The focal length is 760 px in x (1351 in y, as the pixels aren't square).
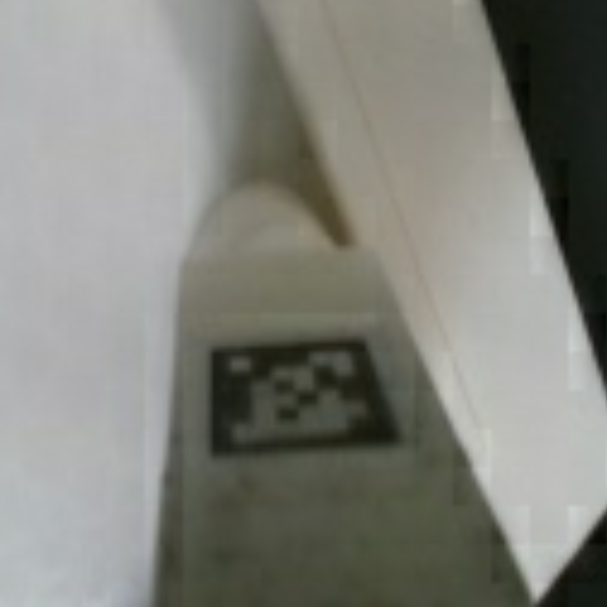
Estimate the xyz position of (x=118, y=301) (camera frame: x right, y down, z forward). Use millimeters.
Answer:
(-35, 0, 143)

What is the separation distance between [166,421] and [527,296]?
0.224 feet

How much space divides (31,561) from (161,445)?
29 millimetres

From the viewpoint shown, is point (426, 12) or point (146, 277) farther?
point (146, 277)

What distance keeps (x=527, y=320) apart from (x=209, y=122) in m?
0.060

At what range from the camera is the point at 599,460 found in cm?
13.4

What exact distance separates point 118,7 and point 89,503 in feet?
0.177

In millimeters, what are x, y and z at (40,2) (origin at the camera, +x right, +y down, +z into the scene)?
(-47, -30, 135)

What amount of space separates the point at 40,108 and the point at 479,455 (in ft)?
0.279

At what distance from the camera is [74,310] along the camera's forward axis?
0.467 feet

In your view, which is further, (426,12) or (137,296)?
(137,296)

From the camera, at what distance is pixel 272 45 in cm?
14.2

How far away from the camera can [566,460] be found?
133 mm

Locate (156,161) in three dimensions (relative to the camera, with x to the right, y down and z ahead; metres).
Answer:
(-0.027, -0.015, 0.141)

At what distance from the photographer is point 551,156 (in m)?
0.156

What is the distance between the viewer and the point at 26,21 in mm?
135

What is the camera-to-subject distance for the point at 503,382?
0.425 ft

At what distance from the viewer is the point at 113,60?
138mm

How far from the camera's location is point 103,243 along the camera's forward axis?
142 millimetres
